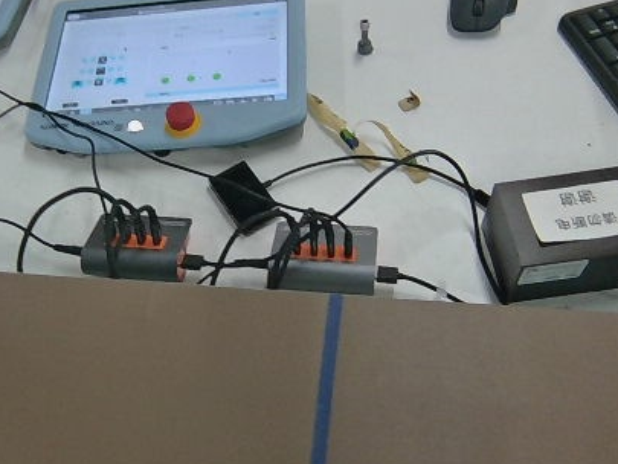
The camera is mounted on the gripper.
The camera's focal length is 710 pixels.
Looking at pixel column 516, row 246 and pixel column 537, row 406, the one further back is pixel column 516, row 246.
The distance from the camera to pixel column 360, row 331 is 50.5 cm.
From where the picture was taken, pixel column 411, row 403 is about 47.8 cm away.
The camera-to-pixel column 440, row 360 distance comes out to 49.1 cm.
